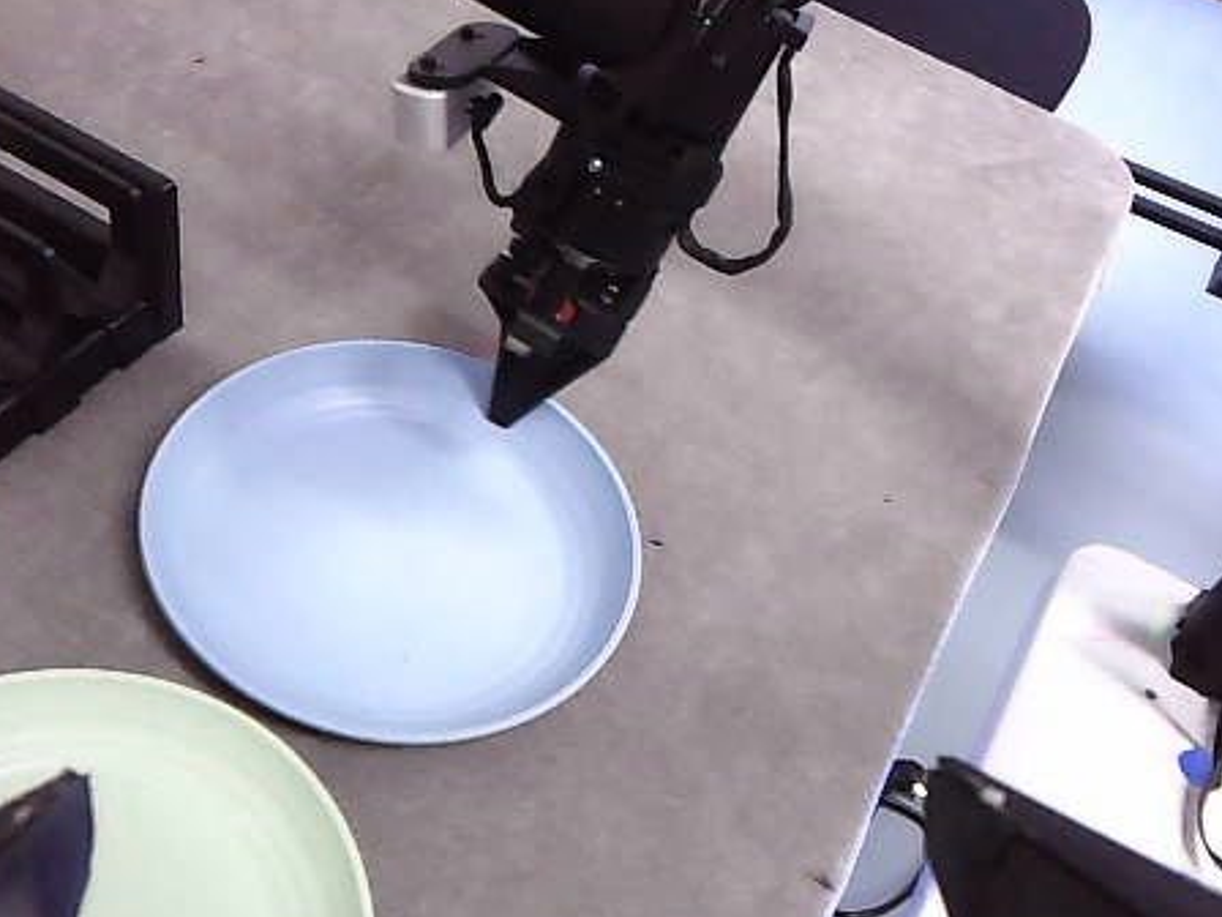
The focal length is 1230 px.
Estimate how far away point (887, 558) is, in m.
0.57
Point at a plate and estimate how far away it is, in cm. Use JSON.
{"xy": [402, 569], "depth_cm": 51.2}
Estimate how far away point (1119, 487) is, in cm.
188.5
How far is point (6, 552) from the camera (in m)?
0.49
